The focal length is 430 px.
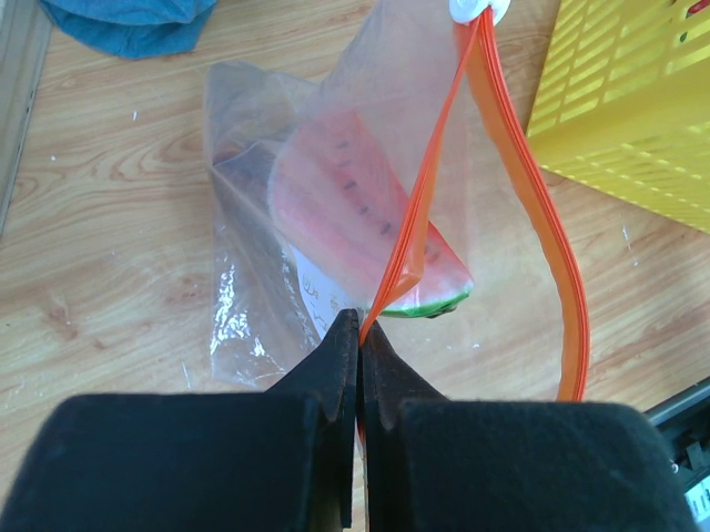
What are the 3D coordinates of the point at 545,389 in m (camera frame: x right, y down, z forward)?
(0.172, 0.113, 0.405)

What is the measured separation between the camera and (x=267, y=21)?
1.110ft

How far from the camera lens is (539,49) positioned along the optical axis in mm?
394

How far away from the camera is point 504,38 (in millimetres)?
385

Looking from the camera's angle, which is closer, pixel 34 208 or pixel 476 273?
pixel 34 208

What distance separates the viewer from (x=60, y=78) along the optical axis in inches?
12.05

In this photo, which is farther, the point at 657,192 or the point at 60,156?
the point at 657,192

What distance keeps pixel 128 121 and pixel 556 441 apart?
1.188 ft

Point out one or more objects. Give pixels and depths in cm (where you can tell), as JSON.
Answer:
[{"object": "table", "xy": [100, 288], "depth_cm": 31.6}, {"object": "watermelon slice", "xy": [355, 212]}, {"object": "clear bag", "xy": [249, 277]}, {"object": "white slider", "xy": [479, 9]}]

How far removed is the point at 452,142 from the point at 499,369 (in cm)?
20.8

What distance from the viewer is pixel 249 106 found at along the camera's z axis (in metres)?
0.332

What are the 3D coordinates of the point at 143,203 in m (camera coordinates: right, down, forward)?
(-0.163, -0.050, 0.321)

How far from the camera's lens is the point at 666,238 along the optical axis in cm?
43.2

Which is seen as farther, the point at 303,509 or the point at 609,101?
the point at 609,101

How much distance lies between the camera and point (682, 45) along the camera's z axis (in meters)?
0.222

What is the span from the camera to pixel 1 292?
0.301 m

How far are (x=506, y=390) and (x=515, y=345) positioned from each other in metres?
0.042

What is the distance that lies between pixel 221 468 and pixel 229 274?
0.317 m
